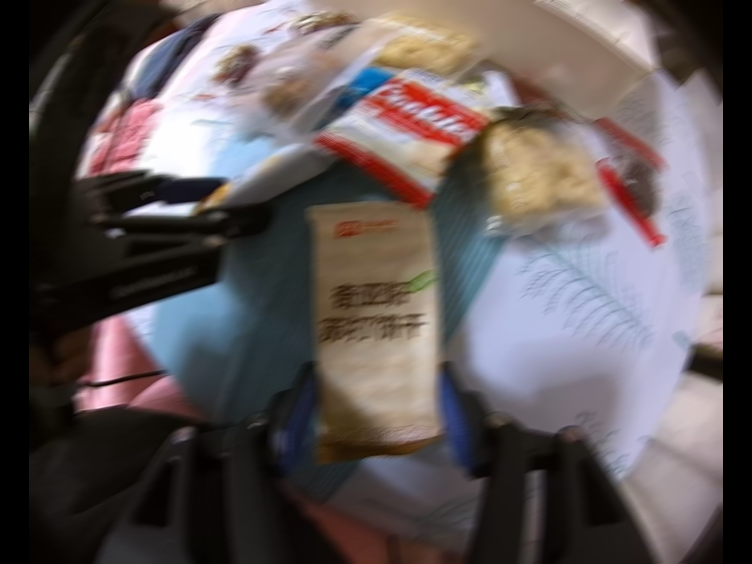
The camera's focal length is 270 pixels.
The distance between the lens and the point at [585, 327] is 13.0cm.
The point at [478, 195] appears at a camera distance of 14.1cm.
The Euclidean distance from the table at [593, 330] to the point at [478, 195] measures 11.3cm.
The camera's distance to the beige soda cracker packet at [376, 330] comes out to 10.8cm.
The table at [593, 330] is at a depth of 12.8cm.
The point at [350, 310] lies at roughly 10.9cm from the camera.
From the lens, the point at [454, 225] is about 14.4cm away.
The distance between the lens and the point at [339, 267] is 10.9cm.
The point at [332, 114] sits 15.1cm from the camera.
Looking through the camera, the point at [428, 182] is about 10.3cm away.
